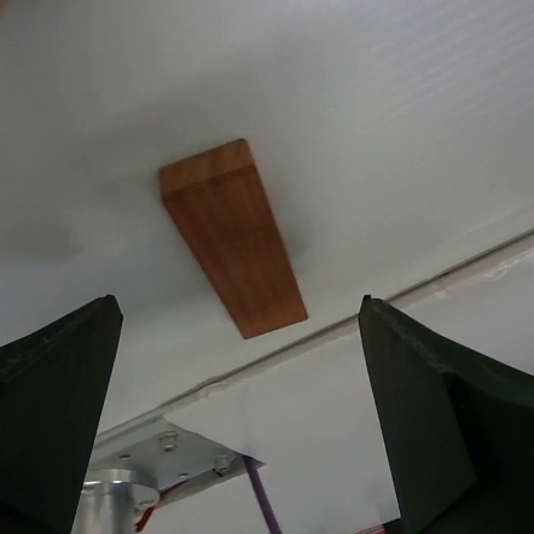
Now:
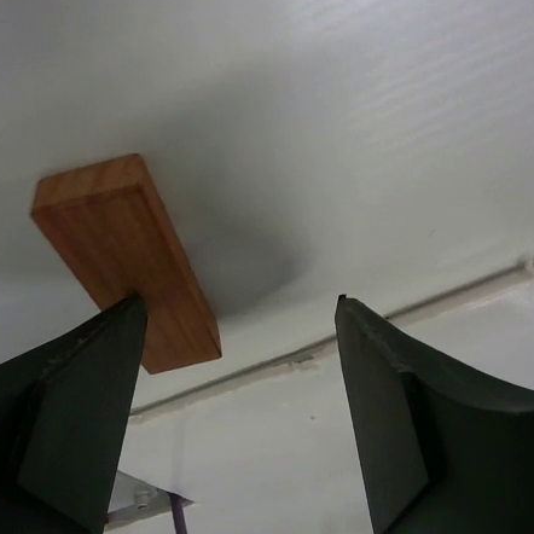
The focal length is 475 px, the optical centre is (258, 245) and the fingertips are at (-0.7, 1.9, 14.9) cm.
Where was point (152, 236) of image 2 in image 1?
[261, 211]
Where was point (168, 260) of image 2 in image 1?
[273, 233]
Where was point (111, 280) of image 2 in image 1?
[224, 255]
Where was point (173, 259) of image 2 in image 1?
[276, 231]
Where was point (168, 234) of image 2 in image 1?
[271, 209]
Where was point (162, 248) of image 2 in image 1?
[269, 222]
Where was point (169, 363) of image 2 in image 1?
[262, 327]
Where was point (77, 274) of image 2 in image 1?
[195, 251]
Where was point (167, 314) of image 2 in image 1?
[265, 282]
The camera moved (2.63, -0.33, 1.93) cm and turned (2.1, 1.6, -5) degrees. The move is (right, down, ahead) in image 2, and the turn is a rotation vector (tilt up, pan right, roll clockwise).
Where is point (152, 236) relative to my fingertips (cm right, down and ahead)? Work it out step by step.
In image 1: (261, 211)
Lens distortion: small
Without the rotation = (261, 211) rotated by (-2.1, -1.6, 5) degrees = (250, 228)
Parallax in x = 250 - 152 = 98 px
Pixels from centre = 250 - 258 = -8 px
Depth = (focal length * move right - pixels from centre * move ahead) / parallax = (475 * 2.63 - (-8) * 1.93) / 98 = (1249.25 - (-15.44)) / 98 = 1264.69 / 98 = 12.9 cm
Right of the camera = (x - centre x) * depth / focal length = (152 - 258) * 12.9 / 475 = -2.9 cm
Down from the camera = (y - centre y) * depth / focal length = (236 - 245) * 12.9 / 475 = -0.2 cm
Offset = (right, down, depth) - fingertips = (-2.9, -0.2, 12.9) - (-0.7, 1.9, 14.9) = (-2.2, -2.1, -2.0) cm
Would closing now pinch that exact spot? no
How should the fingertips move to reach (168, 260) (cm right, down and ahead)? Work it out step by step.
In image 1: (273, 233)
Lens distortion: small
Without the rotation = (273, 233) rotated by (-2.1, -1.6, 5) degrees = (260, 251)
Parallax in x = 260 - 168 = 92 px
Pixels from centre = 260 - 258 = 2 px
Depth = (focal length * move right - pixels from centre * move ahead) / parallax = (475 * 2.63 - 2 * 1.93) / 92 = (1249.25 - 3.86) / 92 = 1245.39 / 92 = 13.5 cm
Right of the camera = (x - centre x) * depth / focal length = (168 - 258) * 13.5 / 475 = -2.6 cm
Down from the camera = (y - centre y) * depth / focal length = (260 - 245) * 13.5 / 475 = 0.4 cm
Offset = (right, down, depth) - fingertips = (-2.6, 0.4, 13.5) - (-0.7, 1.9, 14.9) = (-1.9, -1.5, -1.4) cm
Would closing now pinch that exact spot? no
